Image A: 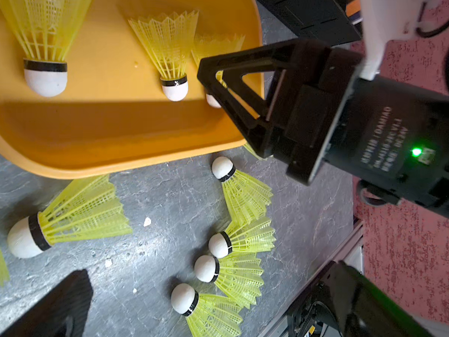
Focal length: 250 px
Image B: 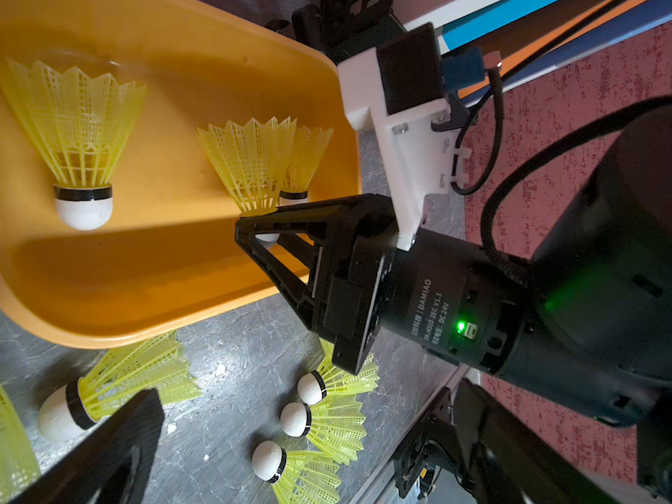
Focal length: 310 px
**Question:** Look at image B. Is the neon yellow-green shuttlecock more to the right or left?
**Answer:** left

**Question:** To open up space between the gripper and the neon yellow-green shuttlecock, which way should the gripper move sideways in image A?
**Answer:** right

